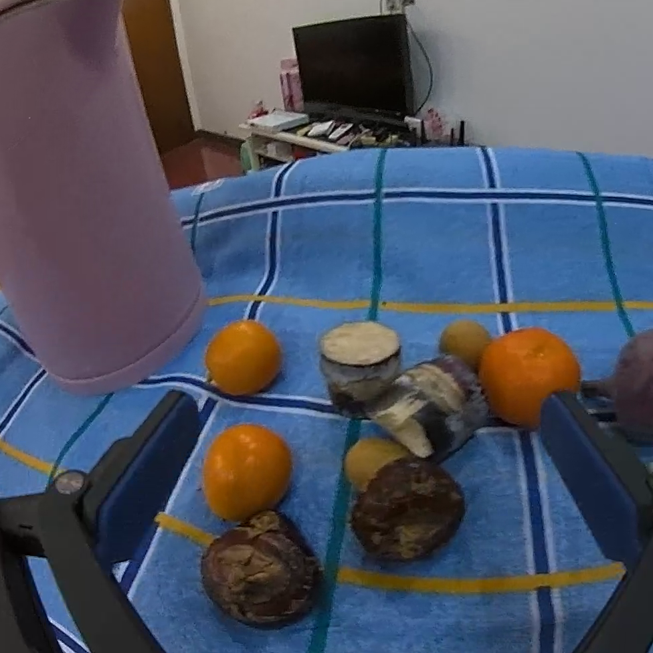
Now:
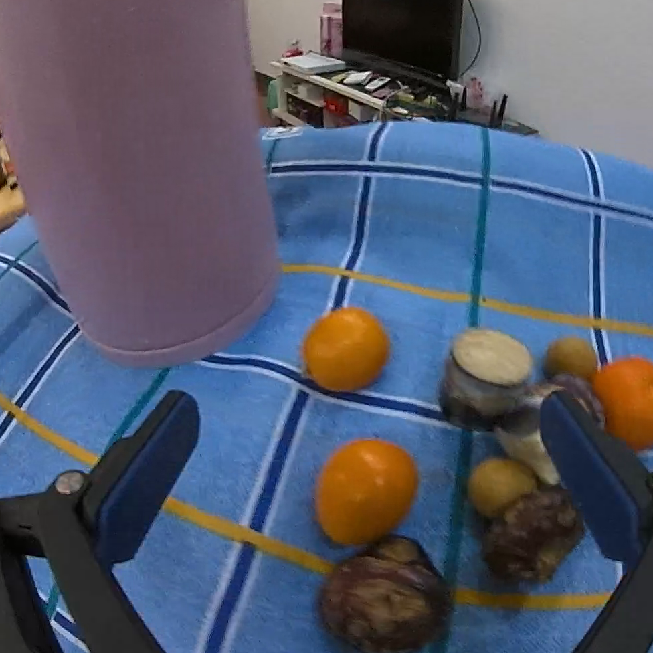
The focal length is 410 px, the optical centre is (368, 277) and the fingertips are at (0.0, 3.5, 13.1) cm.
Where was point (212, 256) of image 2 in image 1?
[131, 292]
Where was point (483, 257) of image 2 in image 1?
[381, 264]
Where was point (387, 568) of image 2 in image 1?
[252, 536]
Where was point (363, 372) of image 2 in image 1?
[255, 375]
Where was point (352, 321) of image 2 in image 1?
[243, 330]
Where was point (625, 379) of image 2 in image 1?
[507, 350]
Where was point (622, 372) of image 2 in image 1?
[504, 344]
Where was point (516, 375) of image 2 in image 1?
[377, 356]
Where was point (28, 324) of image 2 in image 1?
[5, 369]
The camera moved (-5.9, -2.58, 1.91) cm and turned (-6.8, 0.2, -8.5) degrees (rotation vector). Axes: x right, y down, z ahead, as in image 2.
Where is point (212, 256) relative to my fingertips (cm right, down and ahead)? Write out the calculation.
Match in image 1: (131, 292)
Lens distortion: too large to triangulate
Depth ≈ 18.0 cm
Right of the camera ≈ -7.2 cm
Down from the camera ≈ -1.0 cm
Offset = (right, down, depth) - fingertips = (-7.2, -1.0, 18.0) - (0.0, 3.5, 13.1) = (-7.2, -4.5, 4.9) cm
Would the fingertips close on that exact spot? no
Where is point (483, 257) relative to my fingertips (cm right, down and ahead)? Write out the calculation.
Match in image 1: (381, 264)
Lens distortion: small
With the camera's turn undone = (381, 264) rotated by (6.8, -0.2, 8.5) degrees = (385, 217)
Shift in x = 385 - 483 = -98 px
Pixels from centre = 385 - 368 = 17 px
Depth = (focal length × move right - pixels from centre × move ahead) / shift = (410 × (-5.9) - 17 × 1.91) / (-98) = (-2419 - 32.47) / (-98) = -2451.47 / (-98) = 25.0 cm
Right of the camera ≈ 7.2 cm
Down from the camera ≈ -1.3 cm
Offset = (right, down, depth) - fingertips = (7.2, -1.3, 25.0) - (0.0, 3.5, 13.1) = (7.2, -4.8, 11.9) cm
Would the fingertips close on that exact spot? no
